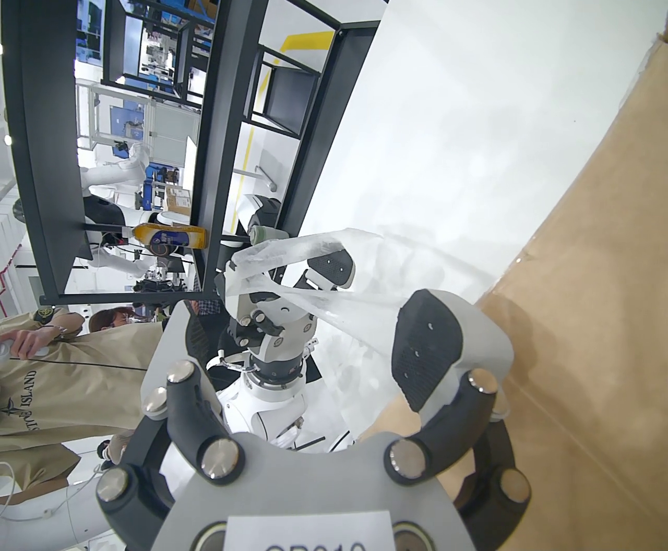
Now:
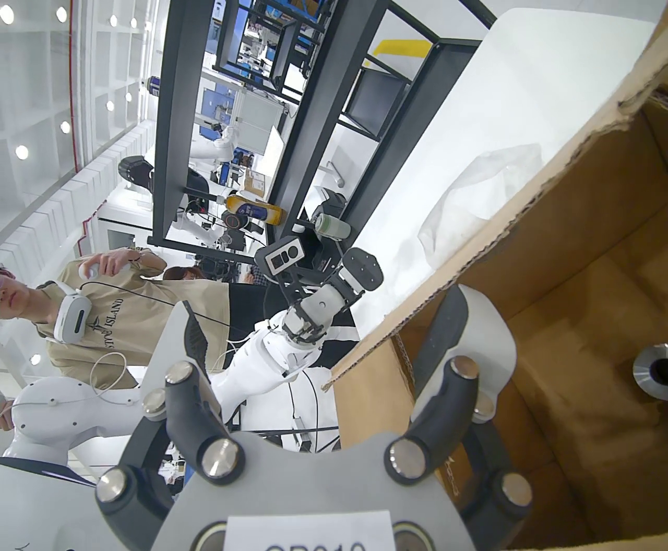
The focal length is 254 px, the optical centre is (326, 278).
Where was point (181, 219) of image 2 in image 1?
[97, 256]
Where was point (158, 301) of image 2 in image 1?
[79, 364]
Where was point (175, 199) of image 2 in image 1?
[72, 240]
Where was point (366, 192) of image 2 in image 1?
[297, 194]
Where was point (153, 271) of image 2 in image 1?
[66, 330]
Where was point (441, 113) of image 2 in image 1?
[351, 100]
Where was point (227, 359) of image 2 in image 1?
hidden
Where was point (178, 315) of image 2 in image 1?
on the gripper
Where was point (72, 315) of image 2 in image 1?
out of view
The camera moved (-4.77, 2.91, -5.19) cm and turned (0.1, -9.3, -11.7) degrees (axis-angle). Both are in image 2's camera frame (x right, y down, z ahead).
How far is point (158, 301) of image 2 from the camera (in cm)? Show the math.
Match in image 1: (79, 364)
Lens distortion: too large to triangulate
Depth by eye ≈ 81.5 cm
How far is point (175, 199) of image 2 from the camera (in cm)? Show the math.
Match in image 1: (72, 240)
Lens distortion: too large to triangulate
Depth by eye ≈ 76.6 cm
